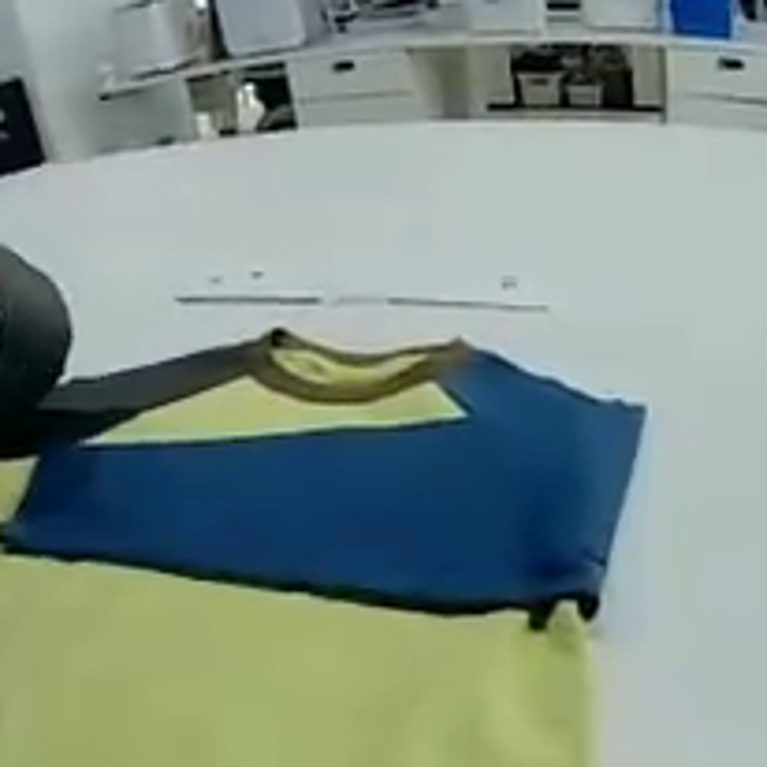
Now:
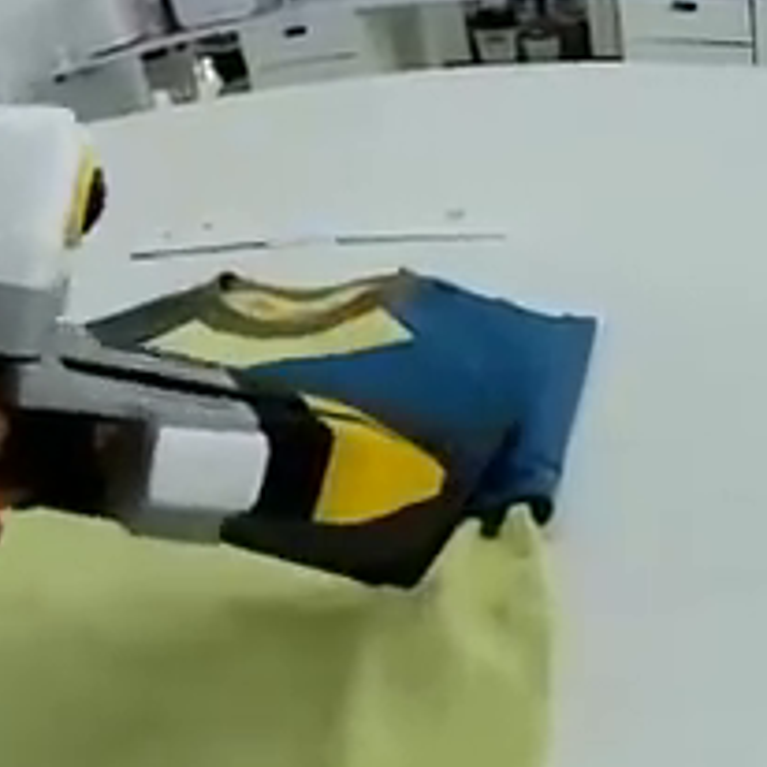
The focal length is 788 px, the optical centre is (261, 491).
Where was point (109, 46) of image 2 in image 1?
[156, 68]
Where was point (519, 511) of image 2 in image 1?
[566, 608]
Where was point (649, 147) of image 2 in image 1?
[699, 219]
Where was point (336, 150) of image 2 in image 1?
[387, 202]
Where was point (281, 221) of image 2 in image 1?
[331, 276]
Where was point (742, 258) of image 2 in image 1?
out of view
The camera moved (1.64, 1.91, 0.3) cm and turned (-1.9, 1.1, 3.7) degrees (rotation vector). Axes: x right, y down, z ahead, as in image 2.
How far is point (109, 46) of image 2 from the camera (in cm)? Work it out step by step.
Same point in image 1: (156, 68)
Lens distortion: too large to triangulate
Estimated depth ≈ 235.1 cm
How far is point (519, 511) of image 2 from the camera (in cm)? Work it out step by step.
Same point in image 1: (566, 608)
Lens distortion: too large to triangulate
Estimated depth ≈ 27.6 cm
